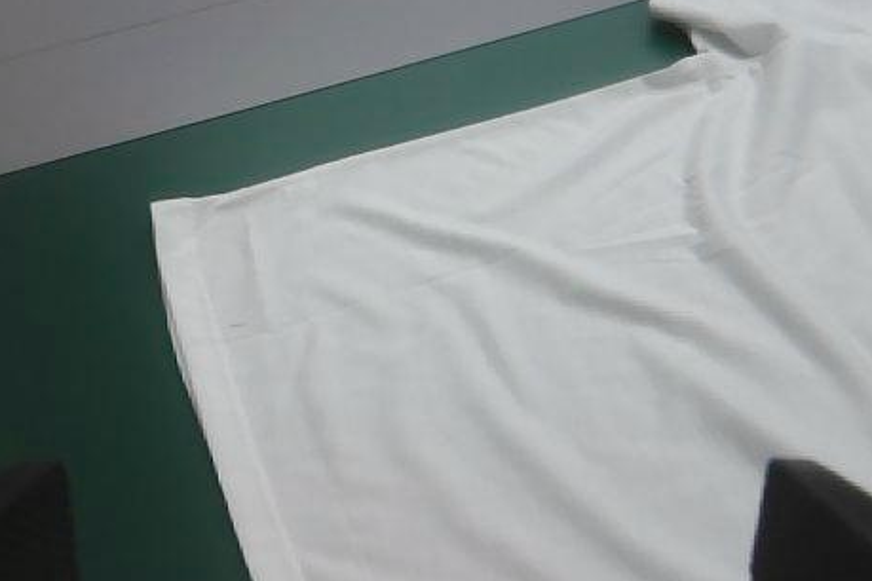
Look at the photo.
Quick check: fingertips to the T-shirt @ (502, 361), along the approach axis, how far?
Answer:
340mm
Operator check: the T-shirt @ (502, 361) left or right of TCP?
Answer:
Right
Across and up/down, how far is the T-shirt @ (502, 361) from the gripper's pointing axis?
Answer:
Right by 48mm; down by 142mm
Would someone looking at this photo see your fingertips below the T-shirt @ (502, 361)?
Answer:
Yes
